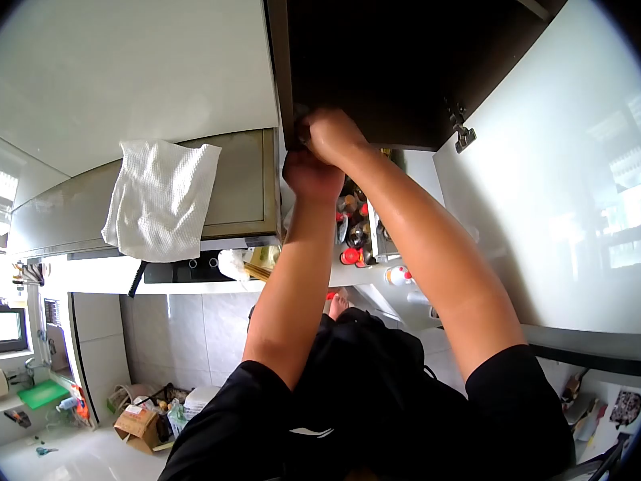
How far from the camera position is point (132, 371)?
51.82 inches

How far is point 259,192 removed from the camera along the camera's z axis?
31.4 cm

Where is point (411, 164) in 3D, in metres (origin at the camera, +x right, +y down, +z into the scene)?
(0.267, -0.224, 0.663)

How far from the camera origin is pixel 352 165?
318 mm

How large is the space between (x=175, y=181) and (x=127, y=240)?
11.4 centimetres

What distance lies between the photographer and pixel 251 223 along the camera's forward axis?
30.7cm

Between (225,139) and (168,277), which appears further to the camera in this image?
(168,277)

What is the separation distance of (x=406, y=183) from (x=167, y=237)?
322 millimetres

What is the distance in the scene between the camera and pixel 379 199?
1.019ft

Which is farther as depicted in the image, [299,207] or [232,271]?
[232,271]

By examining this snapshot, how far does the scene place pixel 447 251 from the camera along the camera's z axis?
0.841ft

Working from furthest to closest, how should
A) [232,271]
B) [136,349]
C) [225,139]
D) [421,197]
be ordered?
[136,349] > [232,271] > [225,139] > [421,197]

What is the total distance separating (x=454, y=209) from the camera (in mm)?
406

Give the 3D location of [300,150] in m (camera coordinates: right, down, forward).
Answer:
(-0.034, -0.166, 0.431)

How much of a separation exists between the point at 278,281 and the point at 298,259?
0.145 feet

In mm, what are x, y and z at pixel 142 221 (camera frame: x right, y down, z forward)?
(-254, -29, 284)

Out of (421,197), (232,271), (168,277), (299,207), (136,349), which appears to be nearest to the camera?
(421,197)

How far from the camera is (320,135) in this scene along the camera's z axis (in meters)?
0.332

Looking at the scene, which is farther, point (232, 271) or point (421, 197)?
point (232, 271)

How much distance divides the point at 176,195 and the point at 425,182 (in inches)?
24.60

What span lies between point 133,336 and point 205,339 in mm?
677

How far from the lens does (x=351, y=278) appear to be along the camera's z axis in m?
1.096

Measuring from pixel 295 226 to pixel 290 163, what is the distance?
118 millimetres
